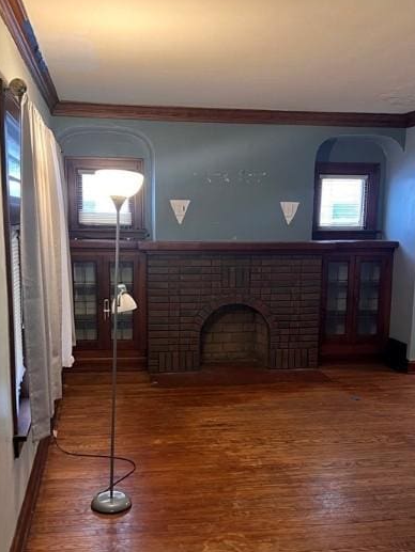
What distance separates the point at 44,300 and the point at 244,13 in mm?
1637

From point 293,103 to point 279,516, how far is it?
3.35 metres

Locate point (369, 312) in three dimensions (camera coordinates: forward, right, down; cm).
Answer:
(570, 173, 39)

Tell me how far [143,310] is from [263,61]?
2599mm

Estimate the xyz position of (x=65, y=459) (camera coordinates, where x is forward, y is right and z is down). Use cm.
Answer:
(329, -90, 116)

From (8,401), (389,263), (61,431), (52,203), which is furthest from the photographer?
(389,263)

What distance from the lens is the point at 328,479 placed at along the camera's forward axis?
3.10 metres

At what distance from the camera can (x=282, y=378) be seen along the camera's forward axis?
5046 mm

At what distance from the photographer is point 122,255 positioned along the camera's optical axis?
5043 mm

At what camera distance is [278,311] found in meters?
5.26

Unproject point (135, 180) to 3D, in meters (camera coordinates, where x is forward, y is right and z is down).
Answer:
(2.59, -0.35, -0.45)

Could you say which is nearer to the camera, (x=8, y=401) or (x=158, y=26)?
(x=8, y=401)

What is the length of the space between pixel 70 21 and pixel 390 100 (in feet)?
9.16

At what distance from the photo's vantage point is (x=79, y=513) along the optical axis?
106 inches

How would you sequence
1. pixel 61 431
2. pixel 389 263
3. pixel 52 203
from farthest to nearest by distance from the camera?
pixel 389 263 > pixel 61 431 > pixel 52 203

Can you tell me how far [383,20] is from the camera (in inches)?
105

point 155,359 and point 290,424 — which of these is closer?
point 290,424

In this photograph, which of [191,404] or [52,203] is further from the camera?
[191,404]

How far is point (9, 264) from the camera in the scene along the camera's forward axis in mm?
2218

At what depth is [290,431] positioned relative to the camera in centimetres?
380

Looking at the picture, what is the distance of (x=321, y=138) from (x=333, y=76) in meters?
1.56

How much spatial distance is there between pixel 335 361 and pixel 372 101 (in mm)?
2570

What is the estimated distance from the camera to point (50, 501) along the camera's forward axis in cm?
279
